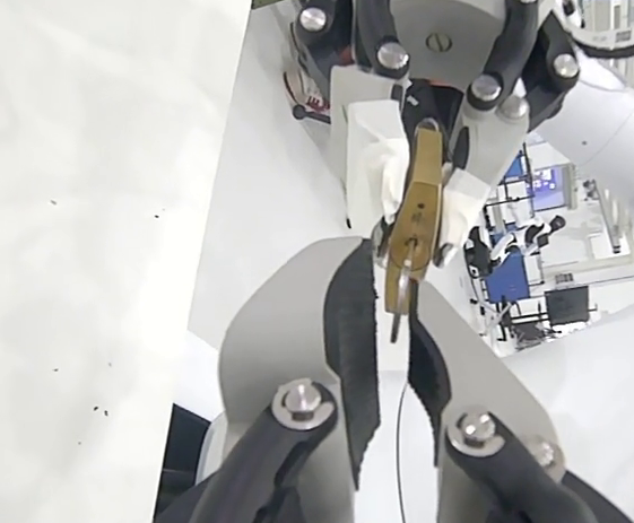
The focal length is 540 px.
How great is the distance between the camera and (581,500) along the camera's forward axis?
7.4cm

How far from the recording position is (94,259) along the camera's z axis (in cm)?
36.9

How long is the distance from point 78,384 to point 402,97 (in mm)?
279

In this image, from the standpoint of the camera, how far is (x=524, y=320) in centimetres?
520.8

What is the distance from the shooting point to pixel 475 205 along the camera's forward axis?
14.5 cm

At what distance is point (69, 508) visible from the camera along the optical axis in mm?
312

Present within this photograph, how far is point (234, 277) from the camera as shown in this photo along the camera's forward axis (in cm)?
172.3

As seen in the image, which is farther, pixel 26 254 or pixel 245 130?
pixel 245 130

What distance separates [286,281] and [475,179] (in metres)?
0.068

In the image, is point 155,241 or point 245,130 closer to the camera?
point 155,241

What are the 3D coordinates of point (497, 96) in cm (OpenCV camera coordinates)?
(5.1, -4.7, 14.9)

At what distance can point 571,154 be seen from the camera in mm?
516

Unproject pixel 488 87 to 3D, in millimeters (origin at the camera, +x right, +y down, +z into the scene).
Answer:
(48, -49, 149)

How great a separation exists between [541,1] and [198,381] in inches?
31.33

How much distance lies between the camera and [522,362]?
1.475 feet

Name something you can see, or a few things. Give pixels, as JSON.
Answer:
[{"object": "key", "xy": [401, 312]}]

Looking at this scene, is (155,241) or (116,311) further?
(155,241)

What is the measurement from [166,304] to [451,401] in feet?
1.184
